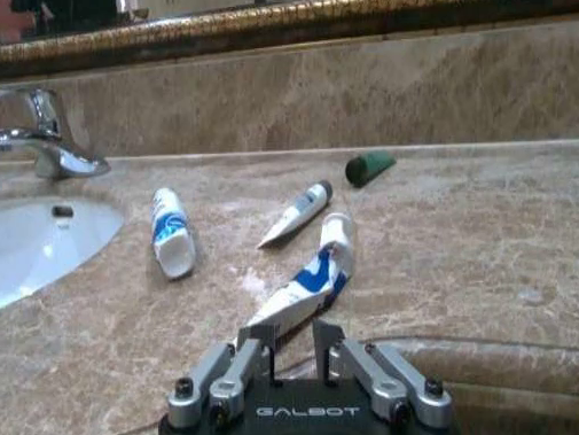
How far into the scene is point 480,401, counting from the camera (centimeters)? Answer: 26.1 centimetres
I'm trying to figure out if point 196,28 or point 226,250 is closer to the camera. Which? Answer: point 226,250
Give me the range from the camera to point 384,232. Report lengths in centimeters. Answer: 38.9 centimetres
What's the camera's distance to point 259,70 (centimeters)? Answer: 60.7 centimetres
